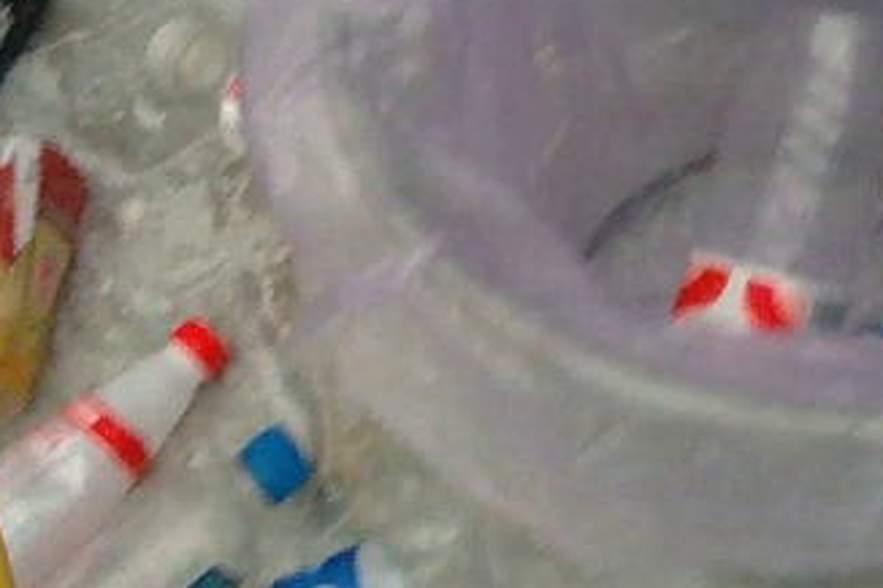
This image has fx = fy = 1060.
For it to be horizontally centred in the picture, the red-labelled bottle at column 748, row 296 would have to travel to the left.
The side of the image the red-labelled bottle at column 748, row 296 must move toward to reach the pale purple bin at column 440, row 291 is the left.
Judged by distance to the camera, the red-labelled bottle at column 748, row 296 versus the pale purple bin at column 440, row 291 is farther.
